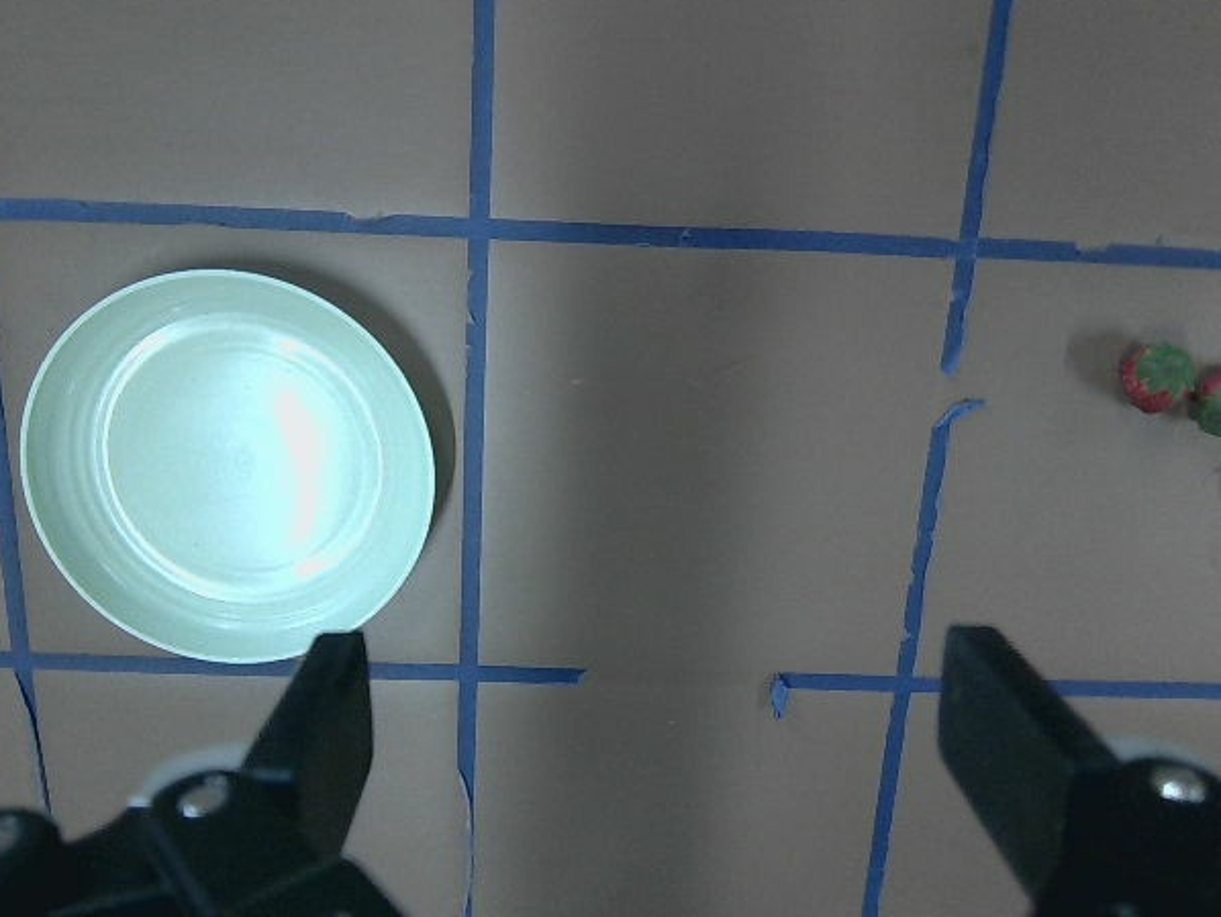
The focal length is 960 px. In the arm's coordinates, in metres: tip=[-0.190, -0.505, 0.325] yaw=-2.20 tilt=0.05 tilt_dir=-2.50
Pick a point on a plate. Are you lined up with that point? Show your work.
Plate: pixel (229, 468)
Where the gripper would land: (593, 360)
Offset right in the image ≈ -0.182 m
Offset up in the image ≈ -0.051 m
Image right, in the arm's axes = (cos(yaw), sin(yaw)) = (cos(-2.20), sin(-2.20)) = (-0.589, -0.808)
Image up, in the arm's axes = (-sin(yaw), cos(yaw)) = (0.808, -0.589)
Move = offset right × image right + offset up × image up = -0.182 × (-0.589, -0.808) + (-0.051) × (0.808, -0.589) = (0.066, 0.177) m
New position = tip + move = (-0.190, -0.505) + (0.066, 0.177) = (-0.124, -0.328) m
Distance to move = √(0.066² + 0.177²) = 0.189 m
Lined up (within 0.02 m)? 0.189 ≥ 0.02, so no
